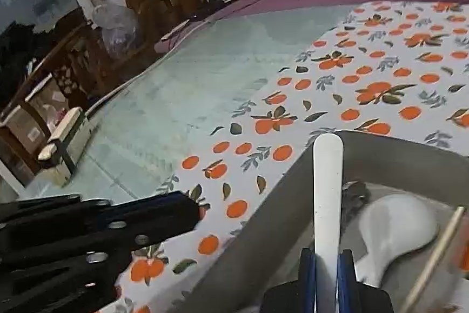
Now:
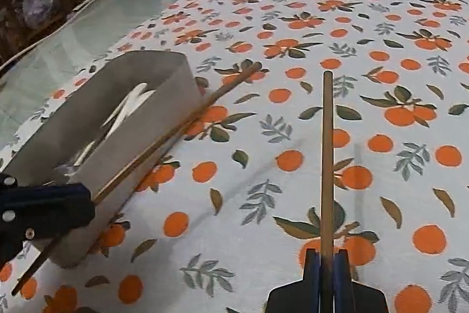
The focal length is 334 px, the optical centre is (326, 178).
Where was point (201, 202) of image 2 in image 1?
out of view
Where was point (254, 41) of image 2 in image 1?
out of view
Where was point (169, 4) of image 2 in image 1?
[309, 39]
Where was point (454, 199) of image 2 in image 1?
out of view
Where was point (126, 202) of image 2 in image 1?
out of view
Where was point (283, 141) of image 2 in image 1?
out of view
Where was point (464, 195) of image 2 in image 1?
out of view
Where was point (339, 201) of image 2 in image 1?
out of view
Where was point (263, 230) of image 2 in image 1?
out of view
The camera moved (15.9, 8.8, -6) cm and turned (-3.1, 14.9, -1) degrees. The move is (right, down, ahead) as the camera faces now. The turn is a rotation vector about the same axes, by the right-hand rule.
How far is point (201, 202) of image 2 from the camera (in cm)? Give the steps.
Same point in image 1: out of view, so can't triangulate
Depth by eye ≈ 22.7 cm
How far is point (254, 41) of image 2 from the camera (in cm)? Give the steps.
Same point in image 1: out of view, so can't triangulate
Depth by eye ≈ 37.8 cm
